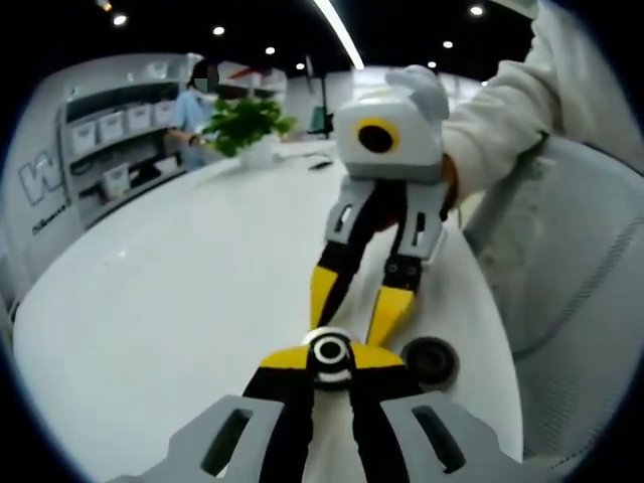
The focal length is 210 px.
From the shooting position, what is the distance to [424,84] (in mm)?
96

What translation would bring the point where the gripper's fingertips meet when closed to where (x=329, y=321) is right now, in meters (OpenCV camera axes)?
(-0.001, -0.002, 0.039)

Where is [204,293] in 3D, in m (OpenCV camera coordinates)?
(-0.127, 0.048, 0.195)

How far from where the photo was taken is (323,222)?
1.033 ft

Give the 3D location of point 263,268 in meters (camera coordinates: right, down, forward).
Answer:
(-0.070, 0.023, 0.229)

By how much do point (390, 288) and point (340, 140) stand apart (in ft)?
0.340

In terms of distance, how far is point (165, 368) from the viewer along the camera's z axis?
116mm

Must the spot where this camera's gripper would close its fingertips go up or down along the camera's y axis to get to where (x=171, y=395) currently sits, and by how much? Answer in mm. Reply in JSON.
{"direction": "down", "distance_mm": 52}

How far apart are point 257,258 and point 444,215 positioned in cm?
20.4

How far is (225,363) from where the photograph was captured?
0.425 feet

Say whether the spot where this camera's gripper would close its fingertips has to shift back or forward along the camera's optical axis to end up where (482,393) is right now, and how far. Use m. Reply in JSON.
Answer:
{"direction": "back", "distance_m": 0.025}

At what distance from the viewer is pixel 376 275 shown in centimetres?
21.0

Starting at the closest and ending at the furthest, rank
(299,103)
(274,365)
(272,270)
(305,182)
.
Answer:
(274,365) < (272,270) < (305,182) < (299,103)

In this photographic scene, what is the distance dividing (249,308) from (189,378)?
85mm

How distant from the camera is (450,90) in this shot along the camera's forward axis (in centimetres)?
325.8

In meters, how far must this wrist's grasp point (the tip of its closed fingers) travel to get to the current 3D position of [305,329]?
0.048

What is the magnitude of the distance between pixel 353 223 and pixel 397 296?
0.210ft

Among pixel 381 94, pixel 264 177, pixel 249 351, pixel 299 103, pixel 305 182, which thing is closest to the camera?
pixel 381 94

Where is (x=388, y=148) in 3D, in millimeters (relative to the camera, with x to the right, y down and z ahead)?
(40, -63, 123)

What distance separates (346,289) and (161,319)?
7.36 inches

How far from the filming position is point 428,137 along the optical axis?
0.108 meters

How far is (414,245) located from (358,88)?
5.278 metres

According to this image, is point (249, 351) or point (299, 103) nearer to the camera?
point (249, 351)

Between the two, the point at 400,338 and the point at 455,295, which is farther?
the point at 455,295

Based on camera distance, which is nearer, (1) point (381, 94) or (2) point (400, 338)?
(1) point (381, 94)

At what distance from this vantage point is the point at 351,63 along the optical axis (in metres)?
3.603

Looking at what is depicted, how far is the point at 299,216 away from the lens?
0.339 meters
